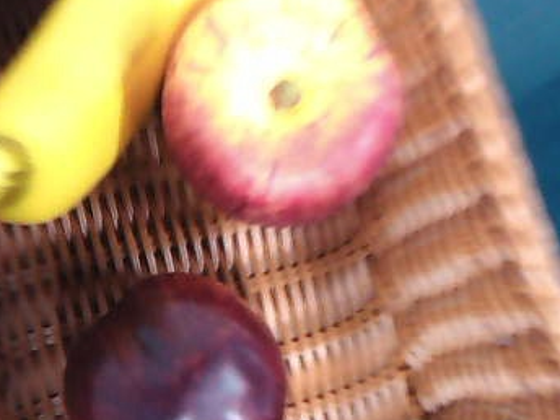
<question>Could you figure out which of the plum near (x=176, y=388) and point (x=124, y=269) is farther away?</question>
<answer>point (x=124, y=269)</answer>
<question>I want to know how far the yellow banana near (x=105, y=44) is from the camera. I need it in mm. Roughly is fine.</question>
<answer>roughly 209 millimeters</answer>
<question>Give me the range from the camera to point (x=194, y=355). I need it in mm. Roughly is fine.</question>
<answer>roughly 182 millimeters</answer>
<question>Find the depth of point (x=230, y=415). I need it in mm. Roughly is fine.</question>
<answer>roughly 178 millimeters</answer>
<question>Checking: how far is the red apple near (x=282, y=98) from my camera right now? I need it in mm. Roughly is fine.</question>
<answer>roughly 200 millimeters</answer>
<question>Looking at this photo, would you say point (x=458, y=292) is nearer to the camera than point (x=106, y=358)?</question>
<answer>no</answer>
